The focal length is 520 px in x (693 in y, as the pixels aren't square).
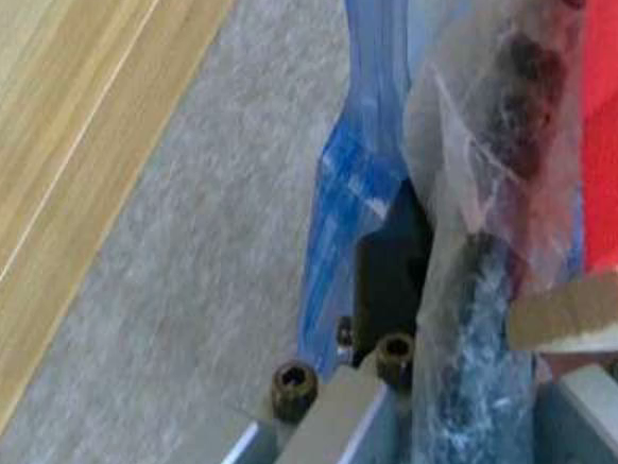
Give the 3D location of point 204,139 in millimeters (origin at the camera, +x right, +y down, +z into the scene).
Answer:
(-90, -61, 470)

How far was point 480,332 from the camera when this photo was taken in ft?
0.29

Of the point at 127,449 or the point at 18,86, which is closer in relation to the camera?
the point at 18,86

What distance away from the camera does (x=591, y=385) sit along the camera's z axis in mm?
84

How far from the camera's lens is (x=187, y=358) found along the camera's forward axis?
444 mm

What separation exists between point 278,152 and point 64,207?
0.552 ft

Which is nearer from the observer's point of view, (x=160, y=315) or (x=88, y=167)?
(x=88, y=167)

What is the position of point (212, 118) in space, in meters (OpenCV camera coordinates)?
(-0.084, -0.076, 0.472)

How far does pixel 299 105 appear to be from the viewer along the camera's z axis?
46.6 cm

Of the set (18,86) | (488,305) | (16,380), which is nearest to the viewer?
(488,305)

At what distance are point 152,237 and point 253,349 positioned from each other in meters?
0.11

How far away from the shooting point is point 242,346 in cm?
44.0

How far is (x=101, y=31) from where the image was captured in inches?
15.38

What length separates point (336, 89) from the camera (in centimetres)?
46.6

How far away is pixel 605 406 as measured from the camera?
79 millimetres

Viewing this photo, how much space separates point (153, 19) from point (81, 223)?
13.2cm

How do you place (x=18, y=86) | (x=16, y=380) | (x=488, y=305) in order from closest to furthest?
1. (x=488, y=305)
2. (x=18, y=86)
3. (x=16, y=380)

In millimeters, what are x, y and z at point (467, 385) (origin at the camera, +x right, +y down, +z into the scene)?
(28, 20, 88)

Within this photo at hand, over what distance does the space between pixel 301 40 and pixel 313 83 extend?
3.3 centimetres

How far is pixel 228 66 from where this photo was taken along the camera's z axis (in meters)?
0.48

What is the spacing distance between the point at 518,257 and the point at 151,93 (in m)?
0.39

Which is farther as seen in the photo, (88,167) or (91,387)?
(91,387)

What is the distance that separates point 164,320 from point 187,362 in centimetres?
3.4
